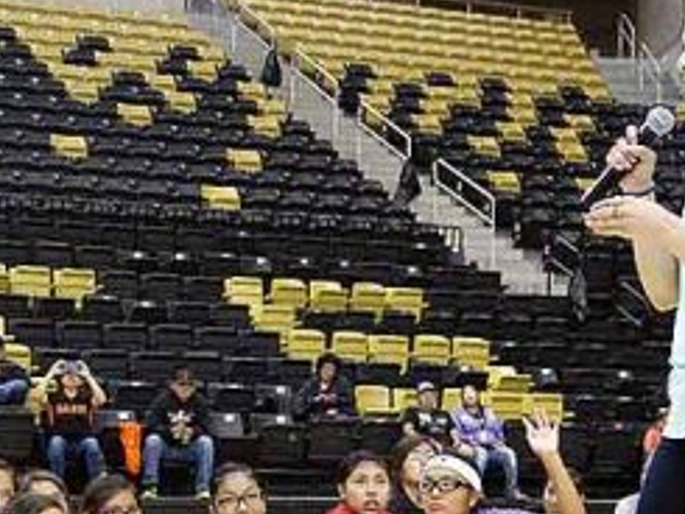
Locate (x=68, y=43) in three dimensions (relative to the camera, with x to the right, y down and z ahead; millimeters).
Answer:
(-3212, -2504, 23063)

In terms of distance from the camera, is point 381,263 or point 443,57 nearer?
point 381,263

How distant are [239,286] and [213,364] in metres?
2.10

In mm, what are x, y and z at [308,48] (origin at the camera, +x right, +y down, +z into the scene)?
(-426, -2671, 25112)

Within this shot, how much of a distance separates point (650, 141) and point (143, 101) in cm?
1812

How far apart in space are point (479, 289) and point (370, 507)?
40.0 ft

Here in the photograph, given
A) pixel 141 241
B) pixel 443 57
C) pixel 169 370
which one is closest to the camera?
pixel 169 370

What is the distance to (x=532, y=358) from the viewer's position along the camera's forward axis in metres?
17.2

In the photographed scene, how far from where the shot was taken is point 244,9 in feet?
85.1

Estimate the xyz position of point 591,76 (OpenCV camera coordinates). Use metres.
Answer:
(3.45, -2.50, 26.93)

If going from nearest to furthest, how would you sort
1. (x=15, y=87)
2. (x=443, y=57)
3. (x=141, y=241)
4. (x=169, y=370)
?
1. (x=169, y=370)
2. (x=141, y=241)
3. (x=15, y=87)
4. (x=443, y=57)

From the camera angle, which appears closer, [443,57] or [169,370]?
[169,370]

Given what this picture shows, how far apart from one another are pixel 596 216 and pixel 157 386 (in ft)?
37.3

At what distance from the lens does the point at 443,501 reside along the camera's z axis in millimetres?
5930

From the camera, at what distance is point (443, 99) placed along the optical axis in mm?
24434

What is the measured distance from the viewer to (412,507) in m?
7.64

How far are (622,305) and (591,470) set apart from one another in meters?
3.68

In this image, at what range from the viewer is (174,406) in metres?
13.7

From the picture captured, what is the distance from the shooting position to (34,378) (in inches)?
555

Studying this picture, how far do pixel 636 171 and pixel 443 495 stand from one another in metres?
2.65

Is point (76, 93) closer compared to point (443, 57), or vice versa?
point (76, 93)

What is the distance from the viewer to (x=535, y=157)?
74.6ft

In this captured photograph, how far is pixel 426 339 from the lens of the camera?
54.9 feet
